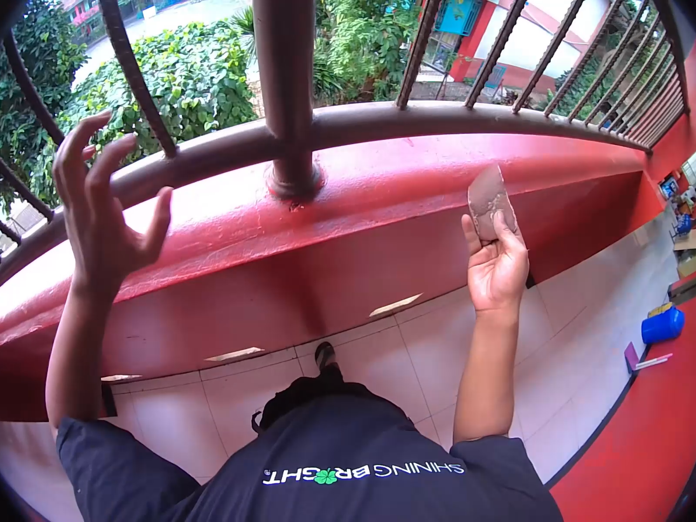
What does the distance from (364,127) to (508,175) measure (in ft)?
0.891

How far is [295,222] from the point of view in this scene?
0.289 metres

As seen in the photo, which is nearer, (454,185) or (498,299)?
(498,299)

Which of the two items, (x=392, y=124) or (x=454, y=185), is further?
(x=454, y=185)

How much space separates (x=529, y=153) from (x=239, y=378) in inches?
61.35

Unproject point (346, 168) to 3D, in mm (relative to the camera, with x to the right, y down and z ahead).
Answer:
(-2, -118, 326)

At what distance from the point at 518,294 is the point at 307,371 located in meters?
1.282

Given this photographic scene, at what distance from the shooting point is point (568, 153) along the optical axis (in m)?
0.440

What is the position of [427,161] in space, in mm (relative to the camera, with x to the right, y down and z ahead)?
(111, -140, 345)

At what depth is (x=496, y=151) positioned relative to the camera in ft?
1.259

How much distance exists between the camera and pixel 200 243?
267 mm

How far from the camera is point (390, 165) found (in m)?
0.335

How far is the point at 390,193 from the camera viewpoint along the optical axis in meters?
0.317

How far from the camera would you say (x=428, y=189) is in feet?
1.072

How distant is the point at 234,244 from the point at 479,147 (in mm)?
398

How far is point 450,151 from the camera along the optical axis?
1.179 ft

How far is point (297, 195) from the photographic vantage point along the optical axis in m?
0.292

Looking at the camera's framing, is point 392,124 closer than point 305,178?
Yes

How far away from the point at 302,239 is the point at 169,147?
17.0 cm

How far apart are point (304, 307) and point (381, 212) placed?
1.026m

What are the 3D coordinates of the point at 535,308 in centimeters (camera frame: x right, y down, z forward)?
(140.3, 35.8, 162.5)
